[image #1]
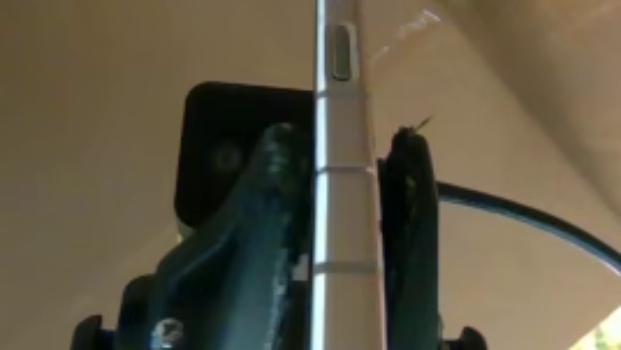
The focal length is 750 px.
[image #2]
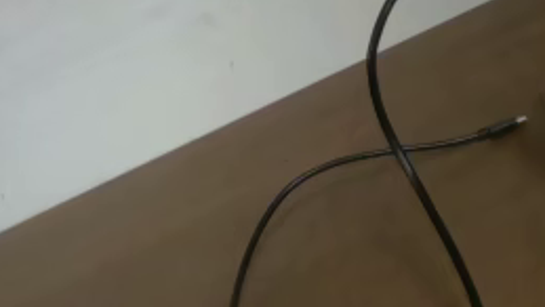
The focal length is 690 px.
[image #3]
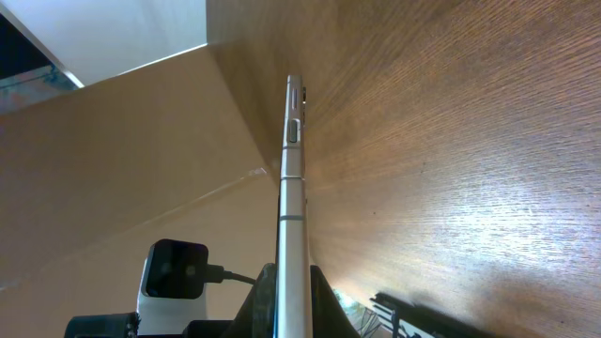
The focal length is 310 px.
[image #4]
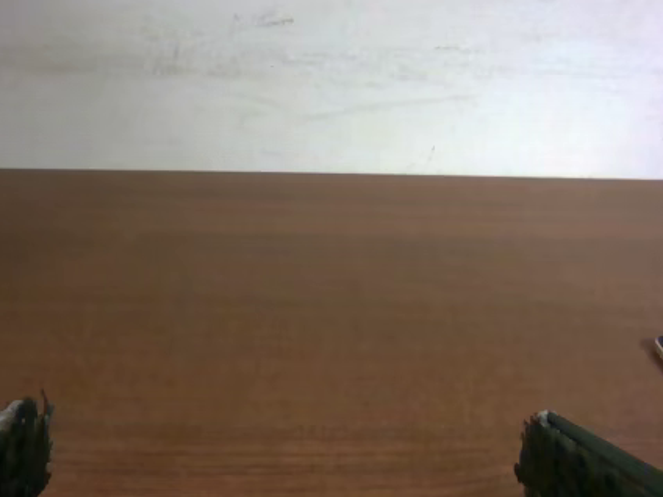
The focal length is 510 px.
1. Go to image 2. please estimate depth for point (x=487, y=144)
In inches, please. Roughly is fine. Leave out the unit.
17
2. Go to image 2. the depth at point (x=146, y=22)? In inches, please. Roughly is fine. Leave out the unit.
24
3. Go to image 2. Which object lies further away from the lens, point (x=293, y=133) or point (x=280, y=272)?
point (x=293, y=133)
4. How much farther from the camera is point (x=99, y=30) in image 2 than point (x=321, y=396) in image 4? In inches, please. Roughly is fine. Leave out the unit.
11
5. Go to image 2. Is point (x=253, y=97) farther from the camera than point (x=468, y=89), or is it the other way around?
point (x=253, y=97)
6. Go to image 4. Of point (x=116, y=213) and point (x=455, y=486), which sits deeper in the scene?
point (x=116, y=213)
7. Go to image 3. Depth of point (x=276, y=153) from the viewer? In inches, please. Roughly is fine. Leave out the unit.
30
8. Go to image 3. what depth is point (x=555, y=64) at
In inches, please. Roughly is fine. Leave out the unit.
7
